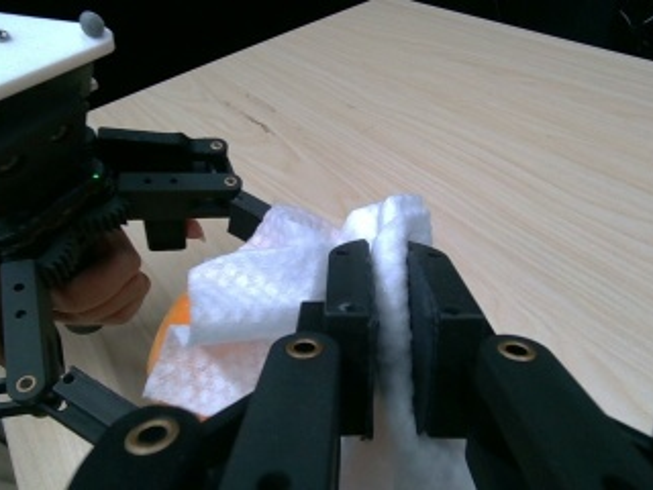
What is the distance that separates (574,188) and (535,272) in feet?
0.30

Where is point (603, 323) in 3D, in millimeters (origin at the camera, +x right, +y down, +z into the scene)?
(149, 42, 234)

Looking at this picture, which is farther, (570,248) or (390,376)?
(570,248)

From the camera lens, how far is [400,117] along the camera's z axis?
0.41 m

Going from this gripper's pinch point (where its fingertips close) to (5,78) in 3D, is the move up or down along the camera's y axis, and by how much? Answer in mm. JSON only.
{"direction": "up", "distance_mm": 56}

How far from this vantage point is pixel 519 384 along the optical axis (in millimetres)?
59

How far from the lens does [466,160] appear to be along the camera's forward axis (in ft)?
1.15

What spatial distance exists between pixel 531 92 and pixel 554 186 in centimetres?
14.3

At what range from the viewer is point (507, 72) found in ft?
1.46

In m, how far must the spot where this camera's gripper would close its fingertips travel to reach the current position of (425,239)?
0.03

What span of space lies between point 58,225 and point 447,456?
0.16m

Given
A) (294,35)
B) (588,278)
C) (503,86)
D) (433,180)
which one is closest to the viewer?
(588,278)

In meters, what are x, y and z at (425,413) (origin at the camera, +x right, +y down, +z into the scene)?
(0.018, 0.030, 0.078)

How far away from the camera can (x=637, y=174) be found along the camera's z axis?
0.31m

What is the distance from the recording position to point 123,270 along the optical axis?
0.661ft

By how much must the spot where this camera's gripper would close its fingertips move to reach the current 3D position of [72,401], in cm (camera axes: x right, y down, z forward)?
(-8.6, 3.9, 1.9)

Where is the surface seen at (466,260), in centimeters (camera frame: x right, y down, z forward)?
(8.9, 1.0, 27.8)

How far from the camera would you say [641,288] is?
246 millimetres

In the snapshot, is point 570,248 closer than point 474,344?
No

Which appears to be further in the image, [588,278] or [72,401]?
[588,278]

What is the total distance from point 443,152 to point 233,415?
33.2cm

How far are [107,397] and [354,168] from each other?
267 millimetres

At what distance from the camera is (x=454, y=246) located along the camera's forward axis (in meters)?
0.29

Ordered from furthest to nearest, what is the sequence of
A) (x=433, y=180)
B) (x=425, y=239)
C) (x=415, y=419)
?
(x=433, y=180), (x=425, y=239), (x=415, y=419)

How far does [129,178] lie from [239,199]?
45 millimetres

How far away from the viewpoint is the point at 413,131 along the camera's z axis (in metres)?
0.39

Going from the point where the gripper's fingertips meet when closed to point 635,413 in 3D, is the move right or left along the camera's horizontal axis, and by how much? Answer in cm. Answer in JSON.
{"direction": "right", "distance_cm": 13.1}
